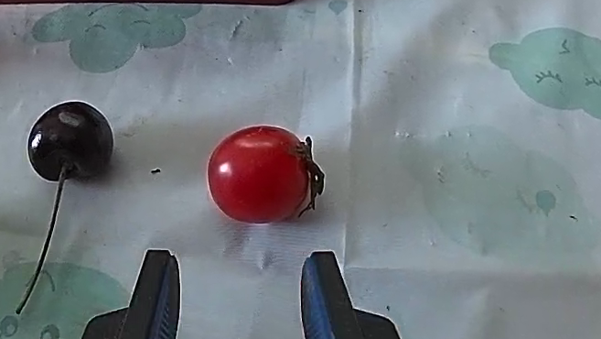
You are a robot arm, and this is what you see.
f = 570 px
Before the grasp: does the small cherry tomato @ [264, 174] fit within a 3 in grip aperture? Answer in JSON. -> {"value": true}
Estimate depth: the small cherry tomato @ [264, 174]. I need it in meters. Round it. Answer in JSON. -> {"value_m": 0.15}
